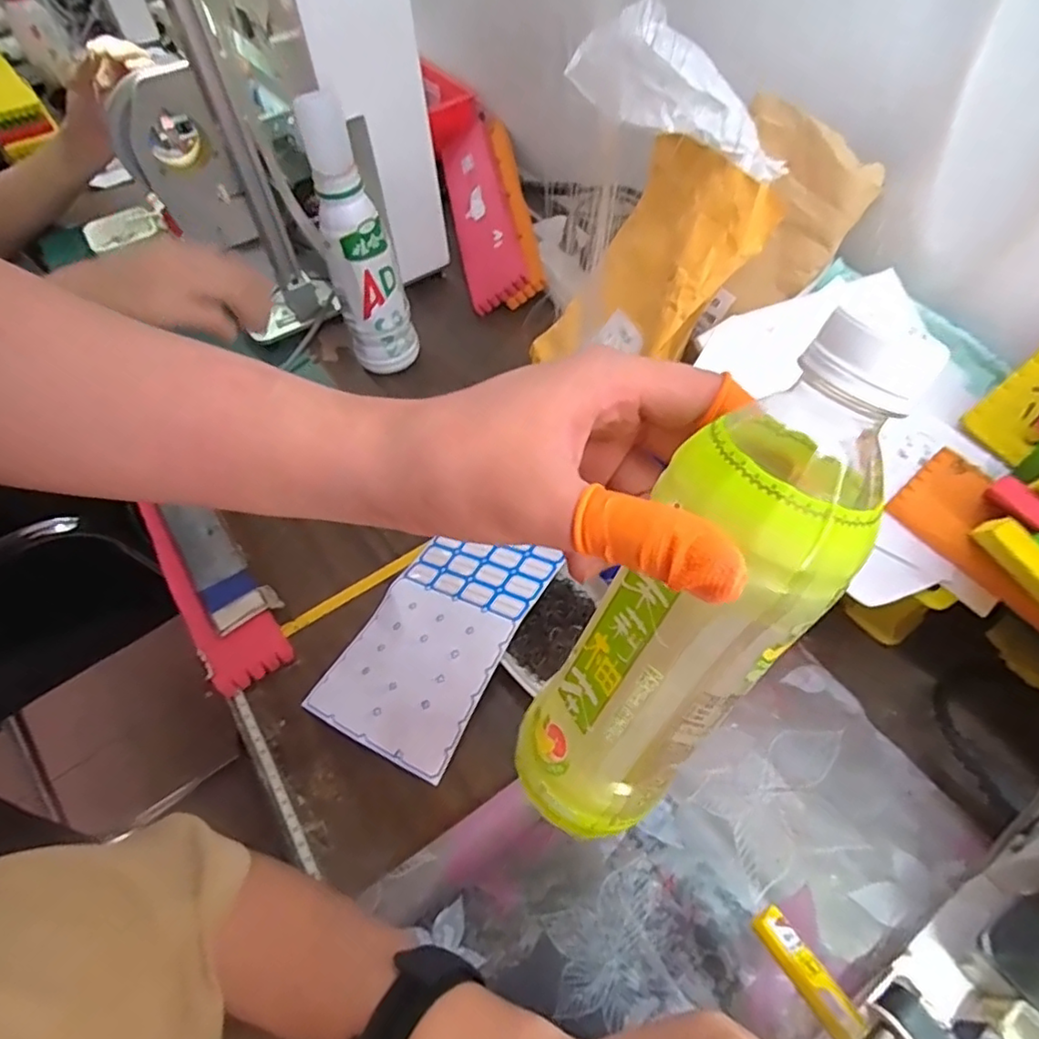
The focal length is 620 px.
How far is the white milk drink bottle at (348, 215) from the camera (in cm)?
56.5
